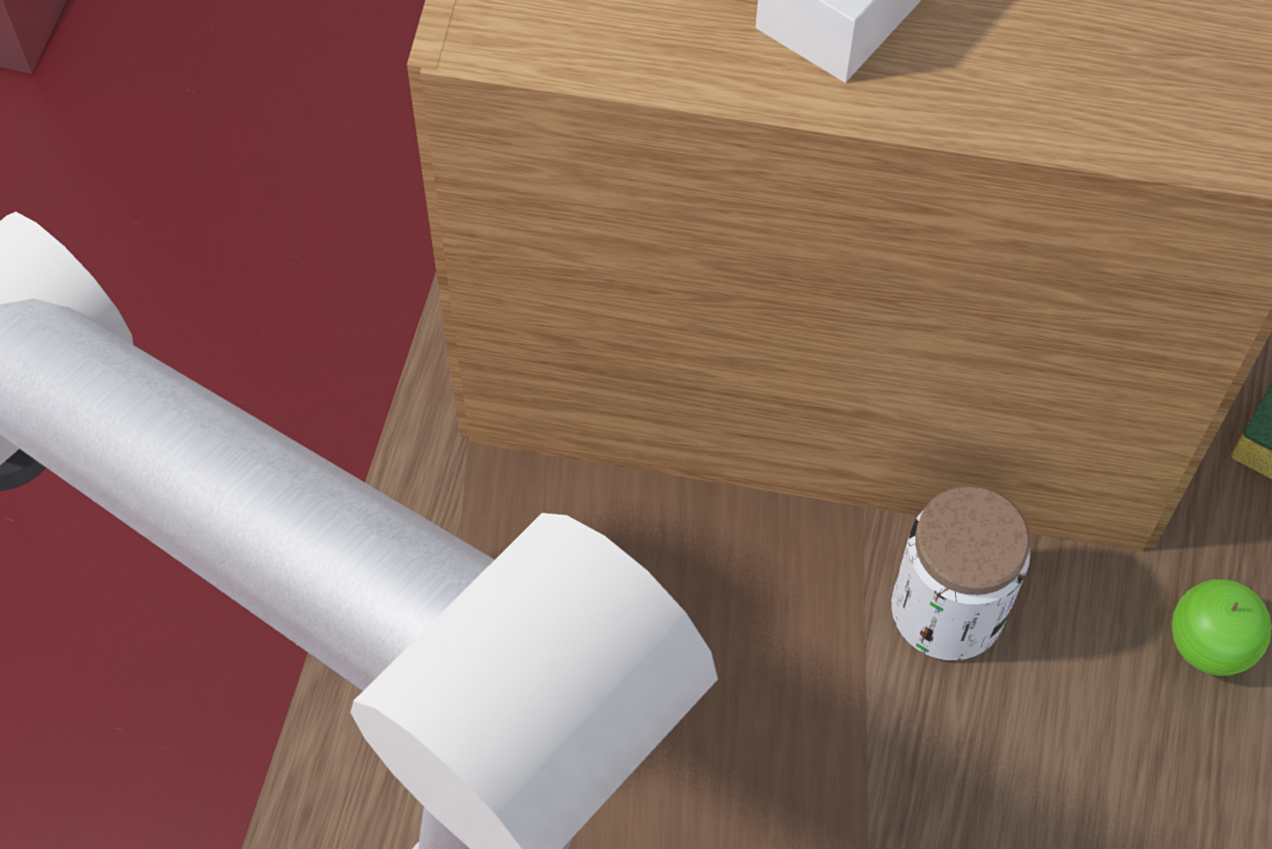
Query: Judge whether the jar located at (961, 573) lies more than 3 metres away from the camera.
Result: No
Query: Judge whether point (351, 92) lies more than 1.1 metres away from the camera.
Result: Yes
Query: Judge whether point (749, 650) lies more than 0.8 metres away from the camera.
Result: Yes
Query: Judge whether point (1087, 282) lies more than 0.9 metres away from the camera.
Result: Yes
